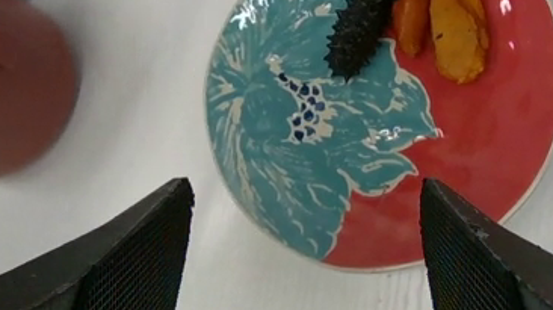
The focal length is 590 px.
How much left-right adjustment before the fingers are lined up with the plate at (324,158)?
right 0.4 in
Suppose you drive the end effector forward by 2.3 in. Would you still come up short of the plate at (324,158)? (Y/N)
Y
